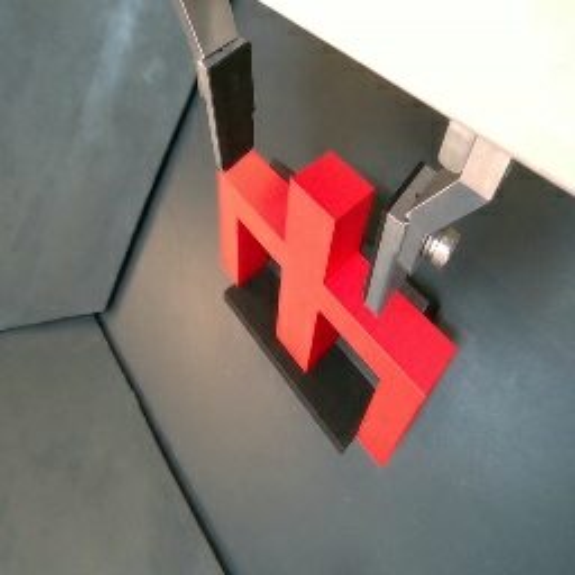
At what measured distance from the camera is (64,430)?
13.36 inches

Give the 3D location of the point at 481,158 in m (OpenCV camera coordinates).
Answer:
(0.050, -0.024, 0.087)

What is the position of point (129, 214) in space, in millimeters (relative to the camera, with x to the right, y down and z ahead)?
(-157, -56, 360)

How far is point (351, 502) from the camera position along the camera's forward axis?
24.4 cm

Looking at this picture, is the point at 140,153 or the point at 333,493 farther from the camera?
the point at 140,153

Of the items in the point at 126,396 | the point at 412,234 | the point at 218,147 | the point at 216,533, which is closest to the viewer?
the point at 412,234

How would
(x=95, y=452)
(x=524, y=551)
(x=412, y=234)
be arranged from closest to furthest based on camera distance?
(x=412, y=234)
(x=524, y=551)
(x=95, y=452)

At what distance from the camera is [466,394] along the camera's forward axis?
8.31 inches

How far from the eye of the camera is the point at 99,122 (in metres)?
0.333

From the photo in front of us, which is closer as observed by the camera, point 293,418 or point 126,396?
point 293,418

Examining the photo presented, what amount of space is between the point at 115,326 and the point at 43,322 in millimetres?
85

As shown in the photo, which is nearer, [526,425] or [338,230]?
[338,230]

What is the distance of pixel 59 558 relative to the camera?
28.9 centimetres

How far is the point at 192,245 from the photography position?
33.5cm

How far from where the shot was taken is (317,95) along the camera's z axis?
0.272 metres

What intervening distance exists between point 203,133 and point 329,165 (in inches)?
7.55

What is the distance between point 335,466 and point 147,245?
0.251 meters

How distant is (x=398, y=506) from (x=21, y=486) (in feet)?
1.066

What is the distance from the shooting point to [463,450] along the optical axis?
0.210 metres

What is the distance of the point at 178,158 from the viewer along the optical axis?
34.9 cm

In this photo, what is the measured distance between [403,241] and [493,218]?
136 mm

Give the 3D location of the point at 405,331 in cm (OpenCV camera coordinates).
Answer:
(6.1, 1.6, 17.3)

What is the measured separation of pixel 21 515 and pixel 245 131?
1.065 feet
